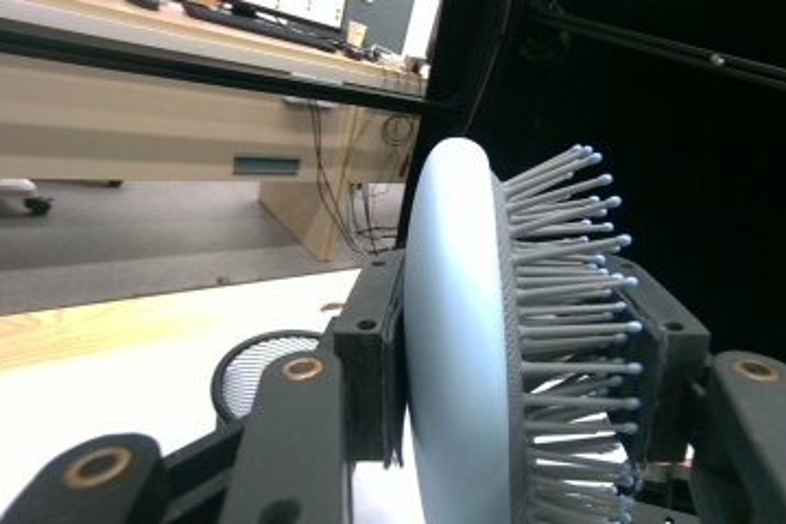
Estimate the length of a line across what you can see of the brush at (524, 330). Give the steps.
True span ≈ 4.1 cm
Edge pixels: (407, 330), (638, 330)
Apparent span = 638 - 407 = 231 px
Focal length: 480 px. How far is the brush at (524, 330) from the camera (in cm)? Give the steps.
Depth = focal length × true span / apparent span = 480 × 4.1 / 231 = 8.5 cm
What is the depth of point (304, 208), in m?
1.816
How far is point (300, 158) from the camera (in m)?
1.545
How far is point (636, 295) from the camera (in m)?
0.090
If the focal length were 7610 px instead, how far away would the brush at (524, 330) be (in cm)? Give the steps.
Depth = focal length × true span / apparent span = 7610 × 4.1 / 231 = 135.1 cm
